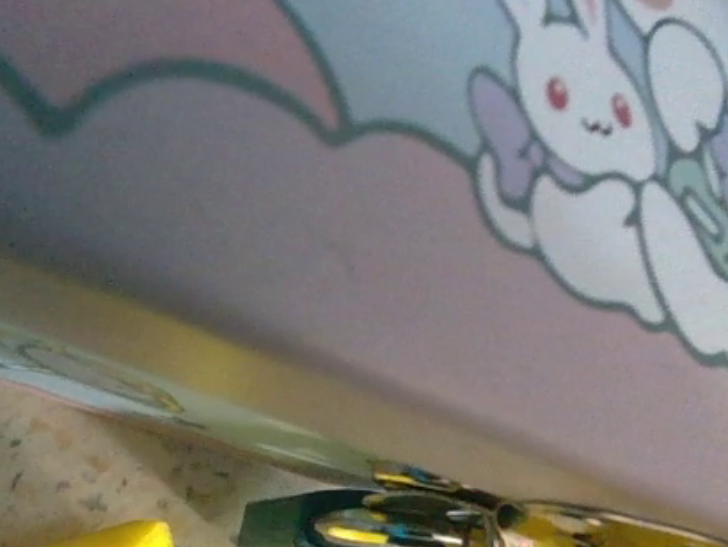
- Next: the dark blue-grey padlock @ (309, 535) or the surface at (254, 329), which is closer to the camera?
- The surface at (254, 329) is closest.
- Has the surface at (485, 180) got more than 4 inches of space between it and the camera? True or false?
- False.
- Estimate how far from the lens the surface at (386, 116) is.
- Somewhere near 1.5 inches.
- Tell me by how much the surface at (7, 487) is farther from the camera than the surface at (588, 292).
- My estimate is 1.7 inches.
